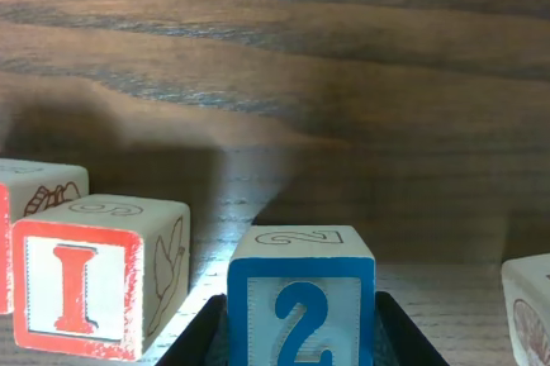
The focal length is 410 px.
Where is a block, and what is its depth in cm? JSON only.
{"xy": [302, 266], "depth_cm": 7.9}
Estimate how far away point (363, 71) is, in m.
0.10
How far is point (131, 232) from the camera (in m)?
0.09
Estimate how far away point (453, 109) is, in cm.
10.5
